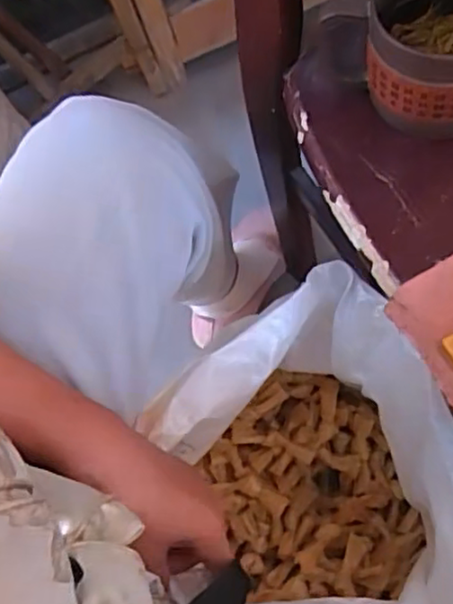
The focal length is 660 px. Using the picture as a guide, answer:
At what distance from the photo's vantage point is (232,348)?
52.4 centimetres

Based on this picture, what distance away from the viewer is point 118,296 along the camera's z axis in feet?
1.472

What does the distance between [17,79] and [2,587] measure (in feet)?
3.263

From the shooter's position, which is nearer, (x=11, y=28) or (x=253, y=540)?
(x=253, y=540)

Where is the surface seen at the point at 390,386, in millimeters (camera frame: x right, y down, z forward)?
(140, 72, 549)

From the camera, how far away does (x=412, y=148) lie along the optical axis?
1.470 ft

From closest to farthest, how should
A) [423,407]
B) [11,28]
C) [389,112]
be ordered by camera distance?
[389,112] → [423,407] → [11,28]

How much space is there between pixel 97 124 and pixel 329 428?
1.199ft

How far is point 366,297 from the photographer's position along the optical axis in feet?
1.832

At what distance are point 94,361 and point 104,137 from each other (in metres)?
0.151

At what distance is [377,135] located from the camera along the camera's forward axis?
463mm

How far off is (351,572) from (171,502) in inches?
10.05

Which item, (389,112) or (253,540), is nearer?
(389,112)

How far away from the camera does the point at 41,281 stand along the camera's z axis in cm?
44.3

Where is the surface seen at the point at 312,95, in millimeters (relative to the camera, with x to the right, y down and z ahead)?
(65, -154, 494)

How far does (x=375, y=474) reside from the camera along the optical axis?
2.155 feet

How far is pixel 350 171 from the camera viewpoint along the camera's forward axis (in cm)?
45.2

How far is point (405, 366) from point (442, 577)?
0.164 meters

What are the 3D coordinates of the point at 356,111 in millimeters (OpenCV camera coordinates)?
(95, -138, 474)

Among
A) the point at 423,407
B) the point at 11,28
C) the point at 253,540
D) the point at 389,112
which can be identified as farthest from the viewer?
the point at 11,28

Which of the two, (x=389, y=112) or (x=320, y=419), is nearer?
(x=389, y=112)

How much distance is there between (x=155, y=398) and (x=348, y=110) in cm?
25.8

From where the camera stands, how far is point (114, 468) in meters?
0.411
